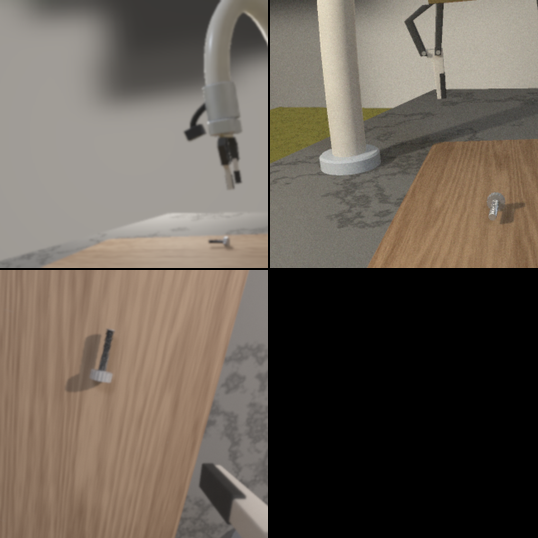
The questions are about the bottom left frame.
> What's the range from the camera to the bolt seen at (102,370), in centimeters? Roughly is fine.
21
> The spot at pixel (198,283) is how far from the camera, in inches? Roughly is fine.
9
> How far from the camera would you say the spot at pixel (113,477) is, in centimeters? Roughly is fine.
25
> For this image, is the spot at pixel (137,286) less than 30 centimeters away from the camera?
yes
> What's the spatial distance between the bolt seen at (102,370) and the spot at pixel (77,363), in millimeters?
26
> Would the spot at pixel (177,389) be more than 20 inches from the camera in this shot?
no
